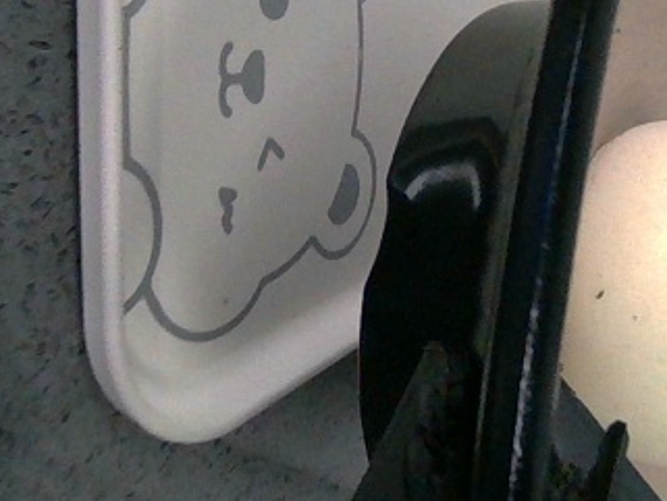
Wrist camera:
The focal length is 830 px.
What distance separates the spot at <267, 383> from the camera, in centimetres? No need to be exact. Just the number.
19
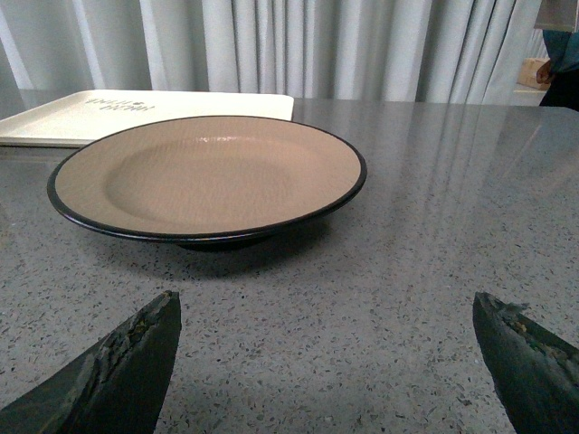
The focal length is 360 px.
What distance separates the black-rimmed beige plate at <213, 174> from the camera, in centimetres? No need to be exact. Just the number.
31
